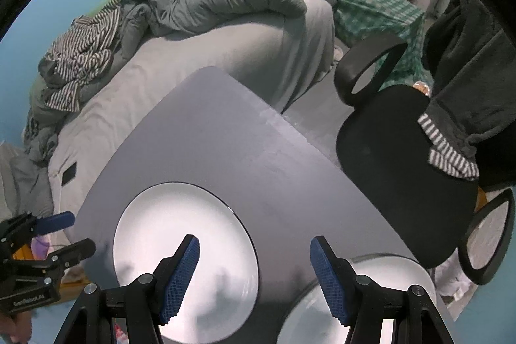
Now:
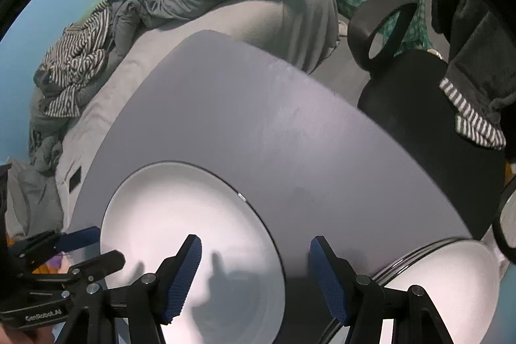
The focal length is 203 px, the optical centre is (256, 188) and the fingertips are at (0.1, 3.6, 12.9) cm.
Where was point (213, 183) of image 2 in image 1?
[208, 198]
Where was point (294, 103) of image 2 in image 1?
[277, 145]
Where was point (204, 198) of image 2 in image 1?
[199, 208]
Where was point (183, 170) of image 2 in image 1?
[183, 188]
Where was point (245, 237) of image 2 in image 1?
[231, 243]
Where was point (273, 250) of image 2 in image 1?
[252, 256]
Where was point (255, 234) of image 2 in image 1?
[239, 242]
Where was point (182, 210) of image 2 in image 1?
[181, 218]
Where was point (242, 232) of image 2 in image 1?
[229, 238]
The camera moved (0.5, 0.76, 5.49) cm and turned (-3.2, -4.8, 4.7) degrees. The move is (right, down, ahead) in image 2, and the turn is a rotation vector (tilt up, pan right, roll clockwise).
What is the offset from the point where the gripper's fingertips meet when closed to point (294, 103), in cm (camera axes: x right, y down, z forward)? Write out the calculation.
Same point in image 1: (277, 145)
Lens distortion: too large to triangulate
Depth ≈ 14.5 cm
Right of the camera ≈ 3.0 cm
Down from the camera ≈ -6.6 cm
From the fingertips = (right, down, depth) − fingertips = (3.0, -6.6, 14.5) − (0.1, 3.6, 12.9) = (2.9, -10.2, 1.6) cm
If I closed now, would that point be between the fingertips? no
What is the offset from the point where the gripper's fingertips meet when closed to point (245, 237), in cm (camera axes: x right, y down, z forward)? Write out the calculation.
Same point in image 1: (231, 243)
Lens distortion: small
With the camera's turn undone = (231, 243) rotated by (3.2, 4.8, -4.7) degrees = (252, 232)
Disparity in x = 252 − 245 = 7 px, too small to triangulate
Depth ≈ 13.5 cm
Right of the camera = (x − centre x) × depth / focal length = (245 − 256) × 13.5 / 203 = -0.7 cm
Down from the camera = (y − centre y) × depth / focal length = (237 − 188) × 13.5 / 203 = 3.3 cm
From the fingertips = (right, down, depth) − fingertips = (-0.7, 3.3, 13.5) − (0.1, 3.6, 12.9) = (-0.8, -0.3, 0.6) cm
If I closed now, would that point be between the fingertips? maybe
